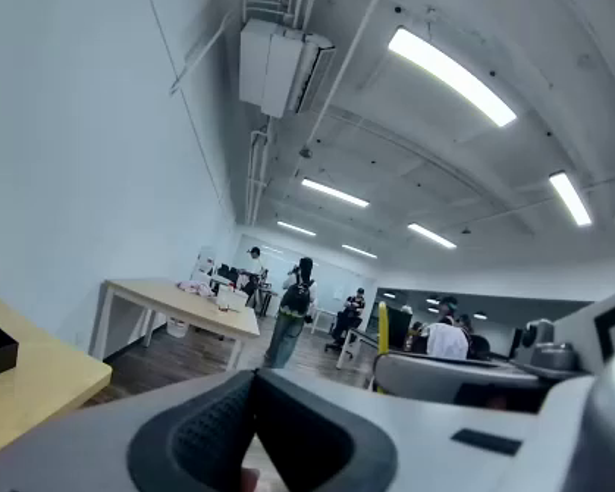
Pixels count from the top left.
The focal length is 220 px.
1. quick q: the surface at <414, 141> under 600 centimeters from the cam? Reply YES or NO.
YES
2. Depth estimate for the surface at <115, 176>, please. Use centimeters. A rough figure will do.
Roughly 84 centimeters.
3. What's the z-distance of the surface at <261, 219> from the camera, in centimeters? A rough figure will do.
It's roughly 503 centimeters from the lens.
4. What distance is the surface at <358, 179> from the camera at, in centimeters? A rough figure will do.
Depth: 461 centimeters.
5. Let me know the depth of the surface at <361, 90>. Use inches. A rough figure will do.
Estimated at 96 inches.
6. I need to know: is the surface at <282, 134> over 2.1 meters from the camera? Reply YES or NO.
YES
